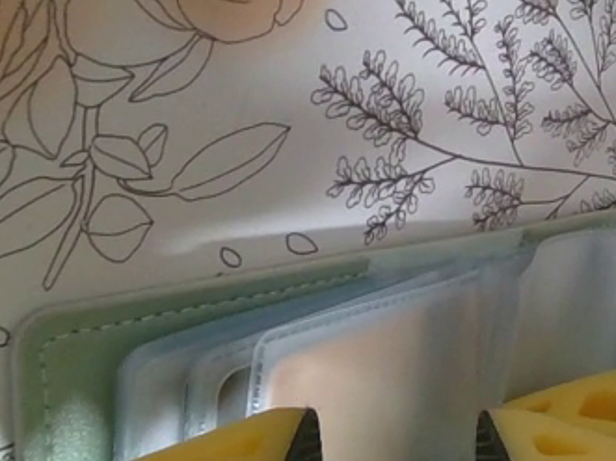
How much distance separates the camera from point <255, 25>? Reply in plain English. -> It's 0.10 m away.
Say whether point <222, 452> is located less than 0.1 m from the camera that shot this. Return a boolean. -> true
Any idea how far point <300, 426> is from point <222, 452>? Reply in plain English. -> Somewhere around 0.01 m.
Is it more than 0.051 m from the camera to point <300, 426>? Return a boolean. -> true
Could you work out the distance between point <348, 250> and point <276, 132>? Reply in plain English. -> Roughly 0.03 m in a straight line.
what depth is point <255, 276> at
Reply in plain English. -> 0.12 m, roughly.
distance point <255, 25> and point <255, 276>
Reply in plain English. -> They're about 0.04 m apart.
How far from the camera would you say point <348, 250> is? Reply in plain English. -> Estimated at 0.13 m.
